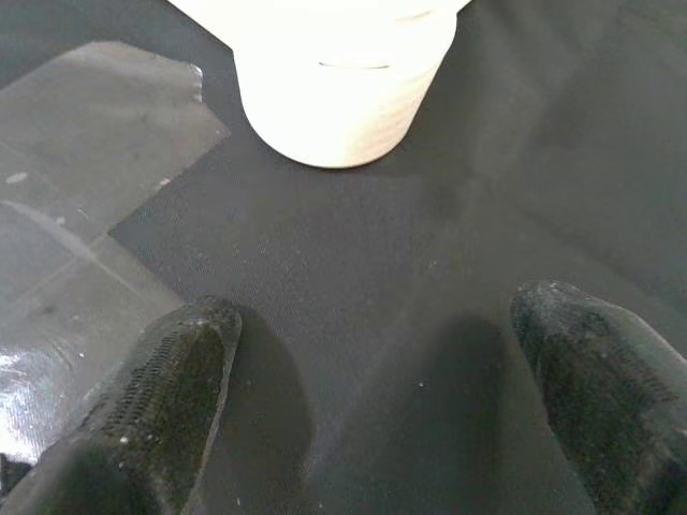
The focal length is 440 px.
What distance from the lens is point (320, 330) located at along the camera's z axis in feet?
0.36

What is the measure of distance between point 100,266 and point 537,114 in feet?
0.50

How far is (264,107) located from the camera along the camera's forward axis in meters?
0.12

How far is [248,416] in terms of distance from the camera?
0.323 ft

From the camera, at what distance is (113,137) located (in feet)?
0.41

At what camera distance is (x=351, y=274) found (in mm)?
120

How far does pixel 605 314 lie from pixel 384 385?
5.3 cm

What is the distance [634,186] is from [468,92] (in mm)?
67

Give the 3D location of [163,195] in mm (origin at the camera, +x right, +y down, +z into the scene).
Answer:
(-50, -17, 120)

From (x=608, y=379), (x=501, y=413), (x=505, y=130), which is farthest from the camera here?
(x=505, y=130)

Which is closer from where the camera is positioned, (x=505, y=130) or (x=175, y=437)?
(x=175, y=437)

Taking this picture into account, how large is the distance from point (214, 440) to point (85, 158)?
86mm

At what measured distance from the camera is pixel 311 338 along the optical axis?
0.11 metres

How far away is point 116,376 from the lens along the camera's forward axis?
0.07 meters

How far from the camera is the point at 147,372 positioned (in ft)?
0.22

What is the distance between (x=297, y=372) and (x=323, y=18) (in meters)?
0.08

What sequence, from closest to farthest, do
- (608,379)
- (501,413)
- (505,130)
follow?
(608,379)
(501,413)
(505,130)

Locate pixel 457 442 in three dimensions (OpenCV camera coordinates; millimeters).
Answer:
(26, 43, 103)

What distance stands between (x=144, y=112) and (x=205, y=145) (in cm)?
2.2

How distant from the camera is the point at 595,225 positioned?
0.14 m

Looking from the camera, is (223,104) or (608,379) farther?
(223,104)

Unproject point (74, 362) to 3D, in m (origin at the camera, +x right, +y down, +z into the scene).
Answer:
(-0.060, 0.023, 0.096)

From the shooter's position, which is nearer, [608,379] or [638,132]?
[608,379]
